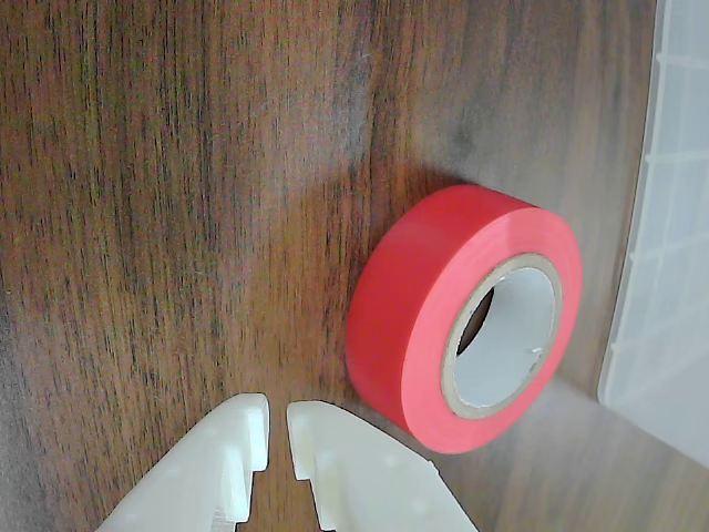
How far away from the viewer does the point at [505, 319] sit?
Answer: Around 20.2 cm.
